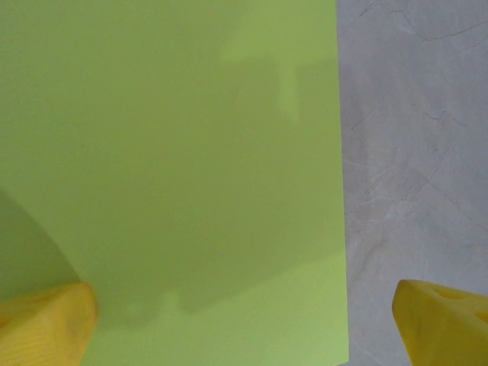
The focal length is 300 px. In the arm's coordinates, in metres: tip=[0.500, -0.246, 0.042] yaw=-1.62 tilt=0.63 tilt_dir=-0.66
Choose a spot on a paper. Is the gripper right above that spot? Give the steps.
Paper: at (170, 137)
Spot straight below the gripper: (224, 283)
Gap right in the picture ≈ -0.020 m
Gap up in the picture ≈ 0.052 m
Picture right, in the arm's axes = (cos(yaw), sin(yaw)) = (cos(-1.62), sin(-1.62)) = (-0.049, -0.999)
Picture up, in the arm's axes = (-sin(yaw), cos(yaw)) = (0.999, -0.049)
Move = gap right × picture right + gap up × picture up = -0.020 × (-0.049, -0.999) + 0.052 × (0.999, -0.049) = (0.053, 0.017) m
New position = tip + move = (0.500, -0.246) + (0.053, 0.017) = (0.553, -0.229) m
Length of the move = √(0.053² + 0.017²) = 0.056 m
Lined up (within 0.02 m)? 0.056 ≥ 0.02, so no
